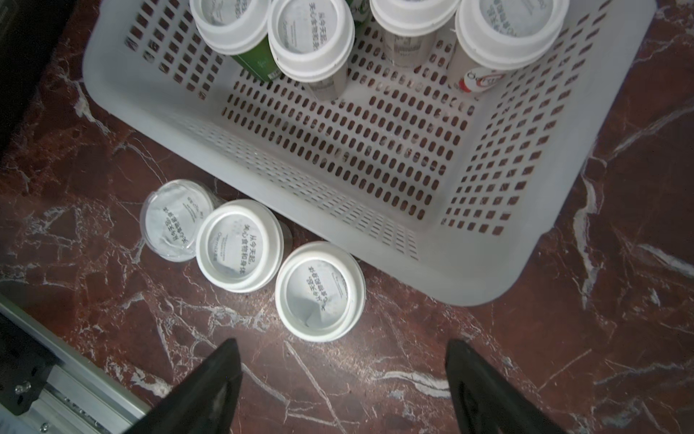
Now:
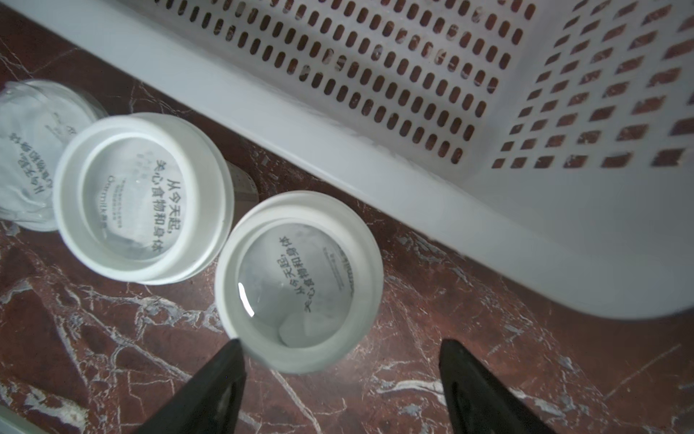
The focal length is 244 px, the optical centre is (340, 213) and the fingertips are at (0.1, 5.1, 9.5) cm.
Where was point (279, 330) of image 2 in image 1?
[306, 322]
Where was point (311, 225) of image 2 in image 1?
[325, 260]
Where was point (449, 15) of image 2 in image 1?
[412, 128]
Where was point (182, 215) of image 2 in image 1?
[258, 254]
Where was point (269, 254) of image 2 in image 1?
[302, 276]
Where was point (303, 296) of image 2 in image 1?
[320, 301]
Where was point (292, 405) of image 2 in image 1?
[311, 388]
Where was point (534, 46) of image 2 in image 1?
[467, 147]
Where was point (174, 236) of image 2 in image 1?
[252, 265]
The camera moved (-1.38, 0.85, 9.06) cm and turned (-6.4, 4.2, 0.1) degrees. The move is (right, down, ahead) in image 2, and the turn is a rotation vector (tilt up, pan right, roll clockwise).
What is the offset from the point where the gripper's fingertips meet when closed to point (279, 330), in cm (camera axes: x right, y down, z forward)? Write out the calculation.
Match in image 1: (306, 322)
Lens distortion: small, but non-square pixels can throw off triangulation
Depth by eye ≈ 10.8 cm
Right of the camera ≈ -2.7 cm
Down from the camera ≈ 4.9 cm
From the fingertips = (right, down, depth) - fingertips = (-2.7, 4.9, 10.8) - (0.1, 5.1, 9.5) = (-2.8, -0.2, 1.3) cm
Between the fingers? maybe
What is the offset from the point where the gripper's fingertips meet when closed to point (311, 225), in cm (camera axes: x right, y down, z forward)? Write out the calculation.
Match in image 1: (325, 260)
Lens distortion: small
Corrected for the turn = (325, 260) rotated by (6.4, -4.2, -0.1) degrees = (307, 232)
Shift in y = 232 - 225 = 7 px, too small to triangulate
Depth by eye ≈ 9.9 cm
Right of the camera = (x - centre x) · depth / focal length = (311 - 340) · 9.9 / 244 = -1.2 cm
Down from the camera = (y - centre y) · depth / focal length = (225 - 213) · 9.9 / 244 = 0.5 cm
From the fingertips = (right, down, depth) - fingertips = (-1.2, 0.5, 9.9) - (0.1, 5.1, 9.5) = (-1.3, -4.6, 0.4) cm
Between the fingers? no
